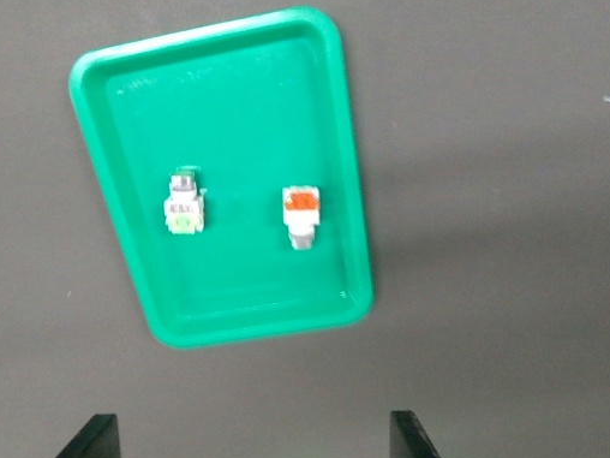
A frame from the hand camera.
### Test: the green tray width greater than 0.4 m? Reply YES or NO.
NO

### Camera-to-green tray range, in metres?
0.477 m

